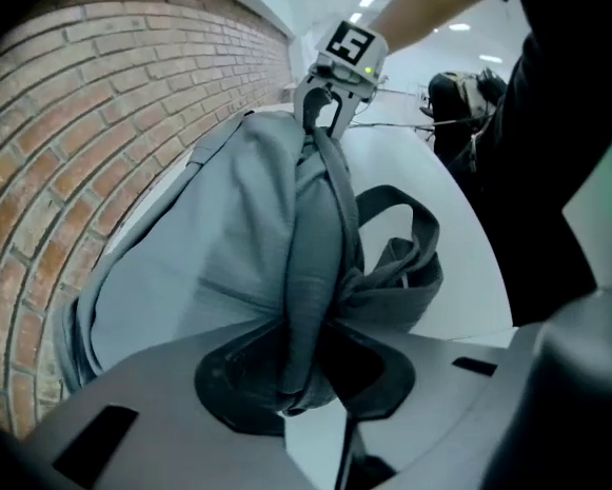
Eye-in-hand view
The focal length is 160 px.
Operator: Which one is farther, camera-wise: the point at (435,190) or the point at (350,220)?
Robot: The point at (435,190)
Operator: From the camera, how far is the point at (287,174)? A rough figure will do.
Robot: 0.14 metres
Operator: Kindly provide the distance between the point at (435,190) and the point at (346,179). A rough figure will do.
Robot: 0.14 metres
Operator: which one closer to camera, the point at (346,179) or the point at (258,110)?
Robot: The point at (346,179)
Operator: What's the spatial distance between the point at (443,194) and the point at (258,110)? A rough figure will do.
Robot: 0.74 metres
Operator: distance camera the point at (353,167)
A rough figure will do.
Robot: 0.21 metres
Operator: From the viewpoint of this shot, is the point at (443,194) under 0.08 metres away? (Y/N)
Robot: N
